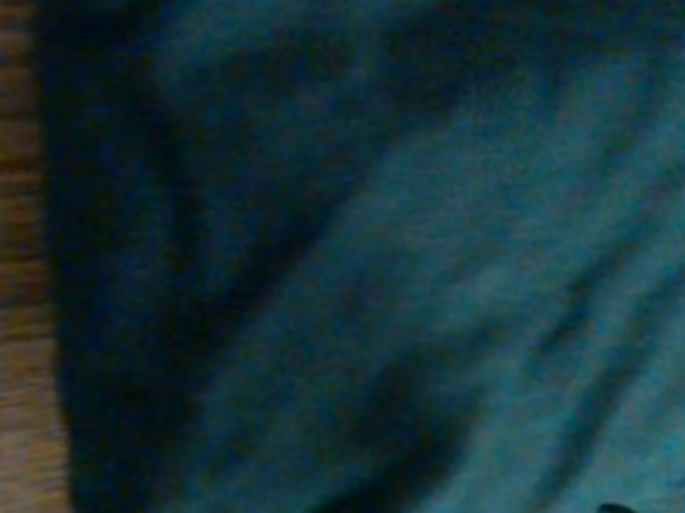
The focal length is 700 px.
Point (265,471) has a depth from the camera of 13 cm.
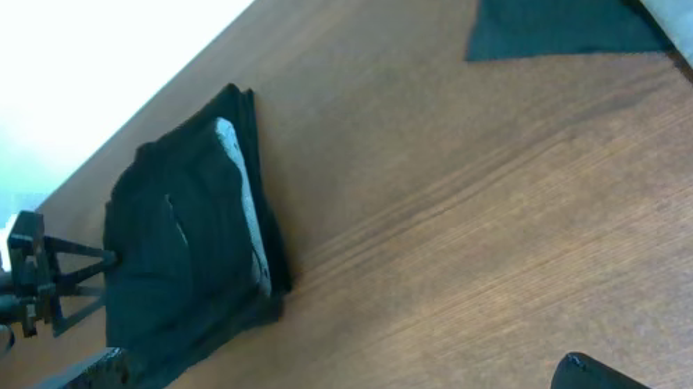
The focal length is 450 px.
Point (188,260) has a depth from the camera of 52 cm.
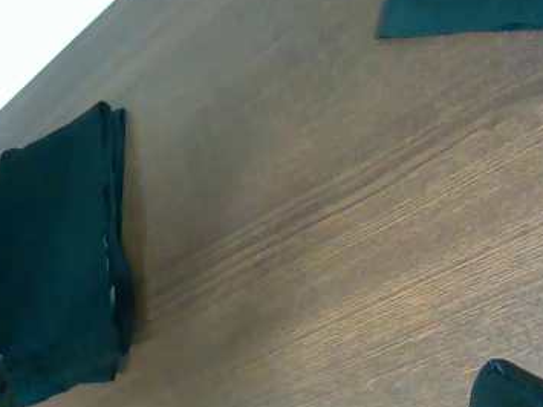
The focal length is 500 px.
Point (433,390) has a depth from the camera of 31 cm.
